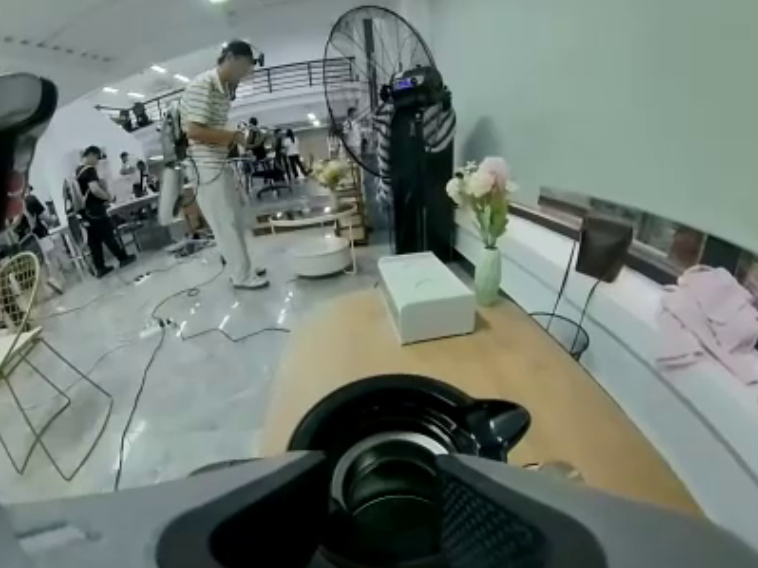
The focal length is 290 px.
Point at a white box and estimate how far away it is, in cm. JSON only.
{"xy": [428, 297], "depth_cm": 50.1}
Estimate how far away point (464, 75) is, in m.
1.71
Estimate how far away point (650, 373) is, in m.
0.63
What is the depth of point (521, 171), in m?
1.43
